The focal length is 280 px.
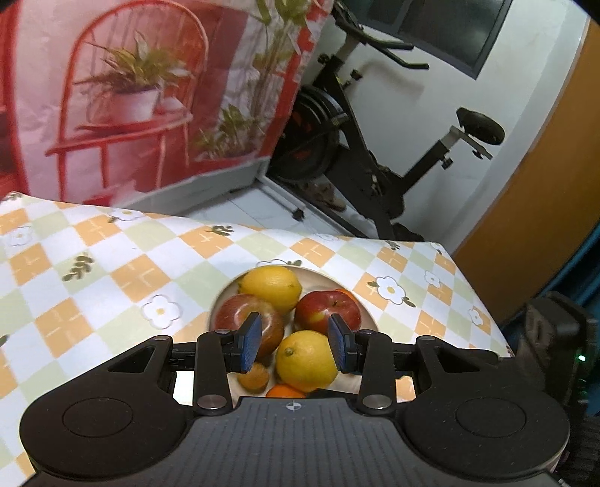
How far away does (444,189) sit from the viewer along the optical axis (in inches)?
48.46

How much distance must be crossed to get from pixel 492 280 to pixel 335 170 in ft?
2.750

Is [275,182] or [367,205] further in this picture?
[275,182]

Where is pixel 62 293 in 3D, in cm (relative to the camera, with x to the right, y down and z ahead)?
(-25.4, 4.4, 22.8)

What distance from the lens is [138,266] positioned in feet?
0.971

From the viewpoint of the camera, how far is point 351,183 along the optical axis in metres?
1.232

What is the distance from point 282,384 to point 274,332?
49mm

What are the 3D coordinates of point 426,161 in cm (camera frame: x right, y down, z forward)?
(52.4, -36.4, 97.9)

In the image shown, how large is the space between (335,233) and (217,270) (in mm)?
1082

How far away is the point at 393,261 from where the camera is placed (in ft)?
1.558

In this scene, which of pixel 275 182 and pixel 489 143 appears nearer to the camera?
pixel 489 143

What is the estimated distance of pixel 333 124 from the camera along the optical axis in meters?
1.101

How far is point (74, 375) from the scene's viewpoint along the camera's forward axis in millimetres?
181

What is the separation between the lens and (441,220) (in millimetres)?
1308

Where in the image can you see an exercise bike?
(375, 157)

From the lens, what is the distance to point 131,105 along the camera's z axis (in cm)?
54.9

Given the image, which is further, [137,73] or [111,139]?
[111,139]

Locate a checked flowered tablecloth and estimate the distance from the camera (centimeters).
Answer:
[113, 270], 27.8 centimeters

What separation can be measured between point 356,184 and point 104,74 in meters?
1.066
